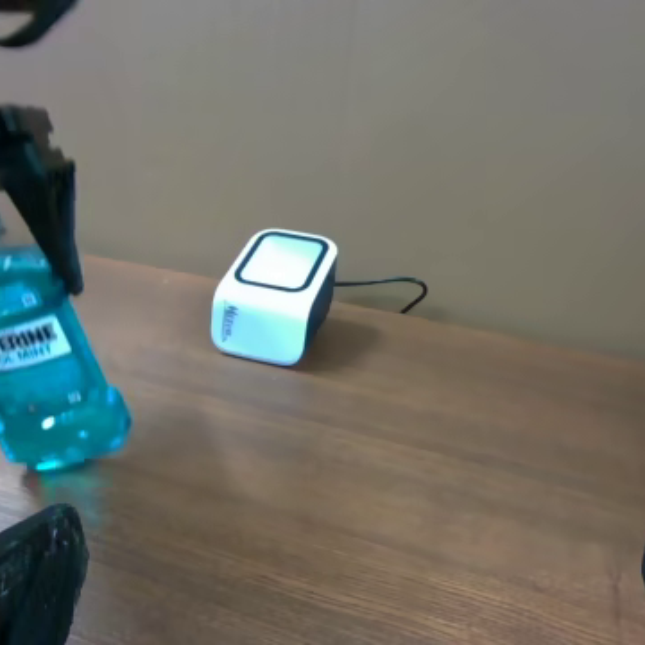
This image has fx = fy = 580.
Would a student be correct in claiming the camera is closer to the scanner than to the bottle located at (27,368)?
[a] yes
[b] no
[b] no
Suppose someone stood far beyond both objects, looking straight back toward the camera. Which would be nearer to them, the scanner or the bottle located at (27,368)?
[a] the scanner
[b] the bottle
[a] the scanner
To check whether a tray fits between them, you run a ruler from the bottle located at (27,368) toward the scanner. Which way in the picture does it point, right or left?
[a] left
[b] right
[b] right
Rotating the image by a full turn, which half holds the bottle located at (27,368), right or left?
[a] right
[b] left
[b] left
